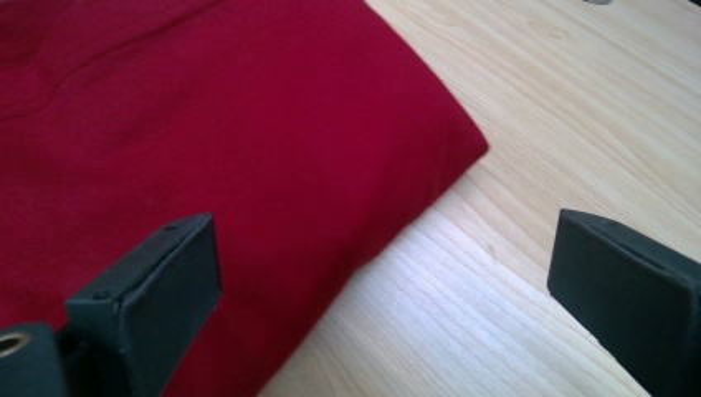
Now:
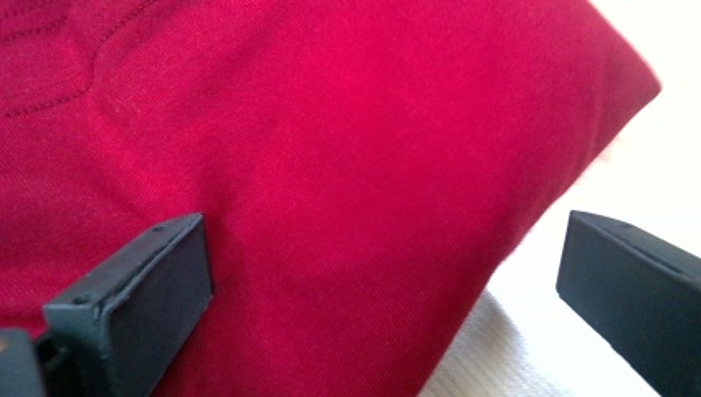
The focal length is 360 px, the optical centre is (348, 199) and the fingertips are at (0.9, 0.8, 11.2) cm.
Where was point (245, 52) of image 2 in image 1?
[185, 92]
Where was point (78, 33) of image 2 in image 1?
[44, 67]
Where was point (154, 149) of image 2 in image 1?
[102, 162]
